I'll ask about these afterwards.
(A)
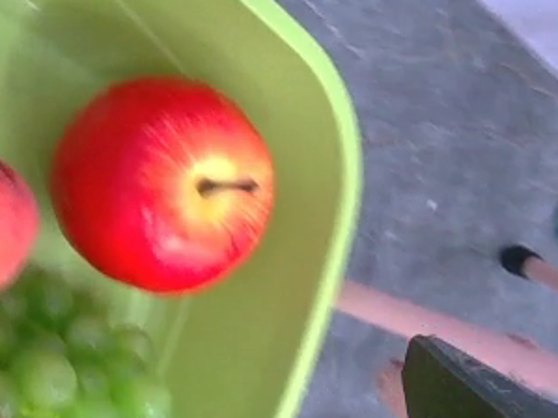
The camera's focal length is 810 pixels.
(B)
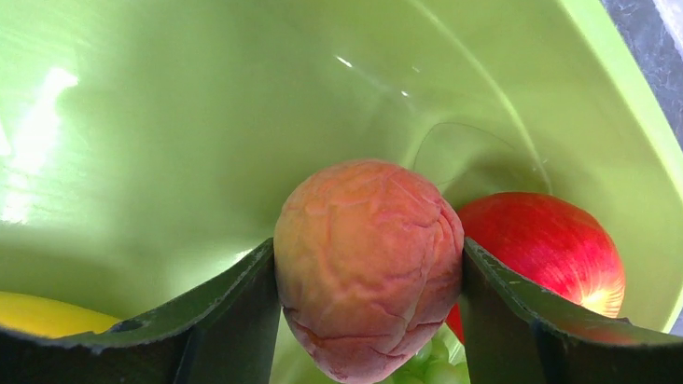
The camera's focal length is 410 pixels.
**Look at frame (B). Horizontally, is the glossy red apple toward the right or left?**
right

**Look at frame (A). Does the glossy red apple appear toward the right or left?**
left

